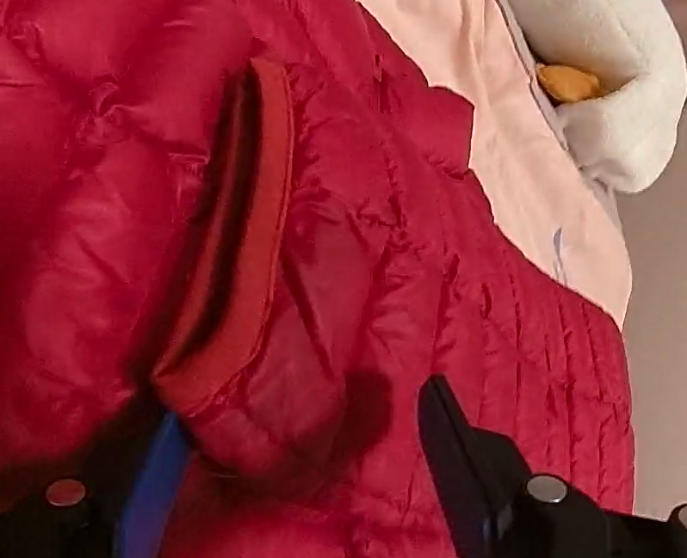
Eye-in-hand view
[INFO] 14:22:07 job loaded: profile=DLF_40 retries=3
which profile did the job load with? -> The job loaded with profile DLF_40.
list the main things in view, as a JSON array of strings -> ["red puffer jacket", "pale pink cloth", "white plush", "black gripper fingers"]
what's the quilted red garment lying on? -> a pale pink cloth
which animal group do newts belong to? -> amphibians
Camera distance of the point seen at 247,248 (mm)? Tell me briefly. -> Roughly 115mm from the viewpoint.
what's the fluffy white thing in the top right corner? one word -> Plush
